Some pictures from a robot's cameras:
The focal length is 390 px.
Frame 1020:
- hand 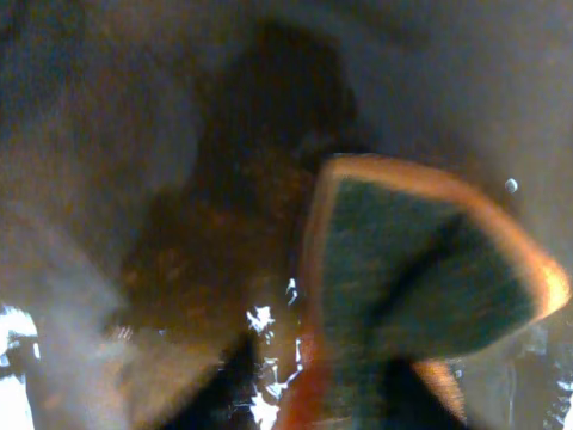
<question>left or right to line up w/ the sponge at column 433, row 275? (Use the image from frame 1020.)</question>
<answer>right</answer>
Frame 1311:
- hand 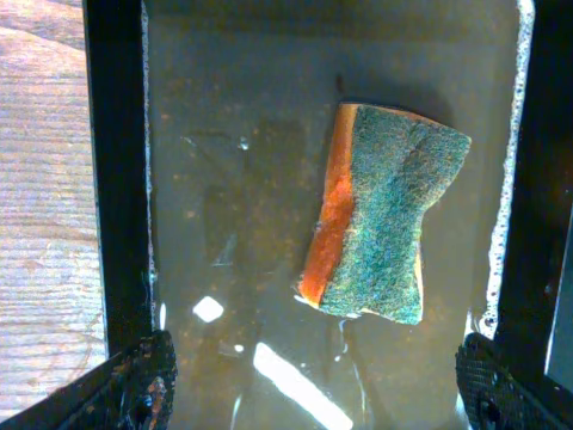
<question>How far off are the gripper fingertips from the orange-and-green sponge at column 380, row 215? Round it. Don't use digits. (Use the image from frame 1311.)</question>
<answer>eight centimetres</answer>
